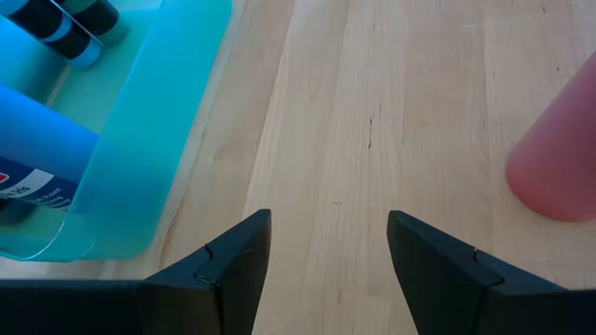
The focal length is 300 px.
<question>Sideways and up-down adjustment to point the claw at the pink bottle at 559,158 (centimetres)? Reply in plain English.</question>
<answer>Aiming the tool tip at the pink bottle at 559,158 without moving forward requires 9 cm to the right and 2 cm up.</answer>
